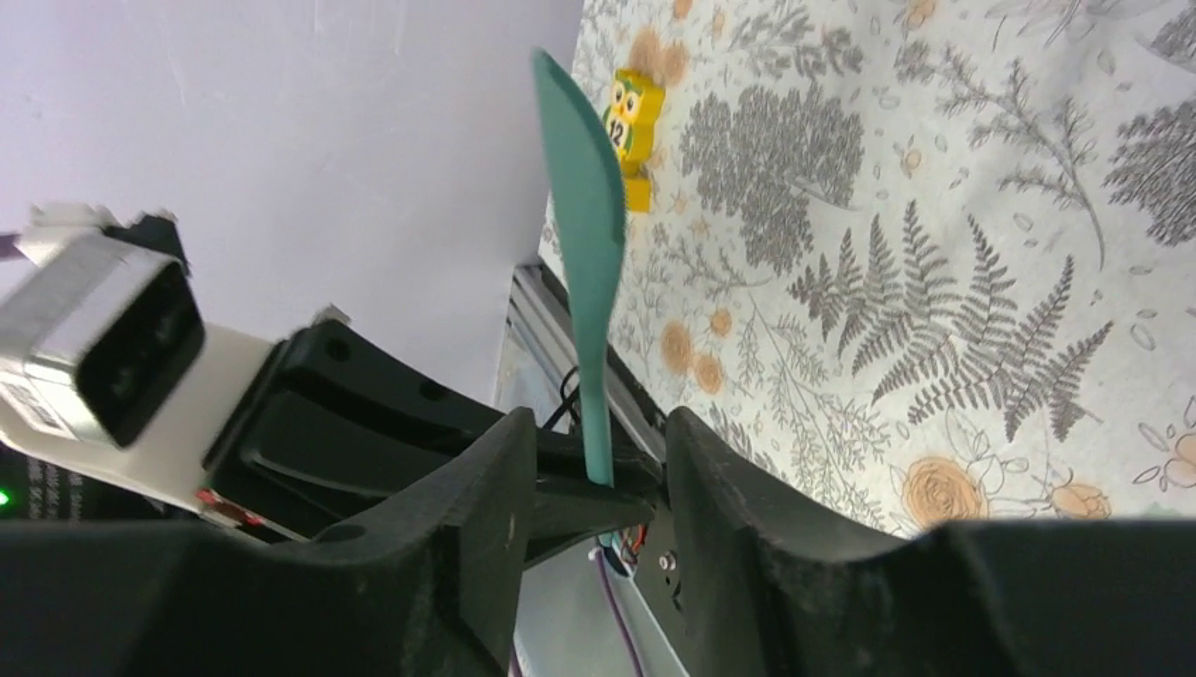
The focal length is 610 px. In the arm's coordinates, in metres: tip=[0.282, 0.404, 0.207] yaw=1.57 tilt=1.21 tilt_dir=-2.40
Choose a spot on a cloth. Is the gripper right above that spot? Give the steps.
Cloth: at (907, 303)
Going straight down, the gripper lands at: (1035, 359)
Offset right in the picture: about -0.057 m
Offset up in the picture: about 0.020 m
Picture right, in the arm's axes = (cos(yaw), sin(yaw)) = (cos(1.57), sin(1.57)) = (0.001, 1.000)
Picture up, in the arm's axes = (-sin(yaw), cos(yaw)) = (-1.000, 0.001)
Move = offset right * picture right + offset up * picture up = -0.057 * (0.001, 1.000) + 0.020 * (-1.000, 0.001) = (-0.020, -0.057) m
Target = tip + move = (0.282, 0.404) + (-0.020, -0.057) = (0.262, 0.347) m
Distance to move = sqrt((-0.020)^2 + (-0.057)^2) = 0.060 m
Lined up (within 0.02 m)? 0.060 >= 0.02, so no
